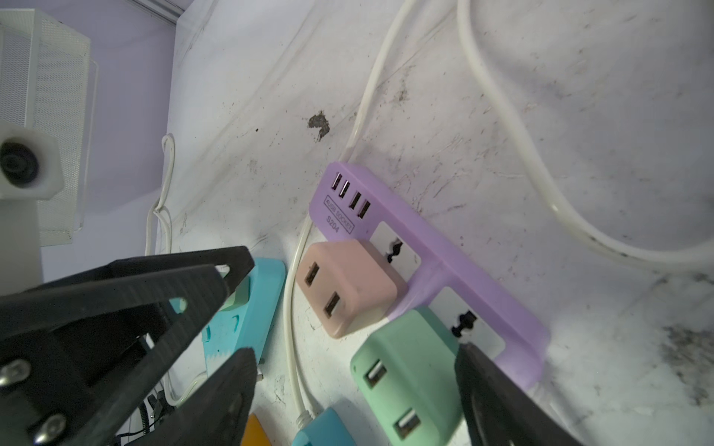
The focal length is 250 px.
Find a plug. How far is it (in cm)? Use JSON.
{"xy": [350, 284], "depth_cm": 12.4}
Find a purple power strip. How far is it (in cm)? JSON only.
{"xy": [348, 216], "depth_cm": 17.3}
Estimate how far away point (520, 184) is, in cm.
13.5
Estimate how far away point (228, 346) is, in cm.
24.2
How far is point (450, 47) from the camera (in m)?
0.165
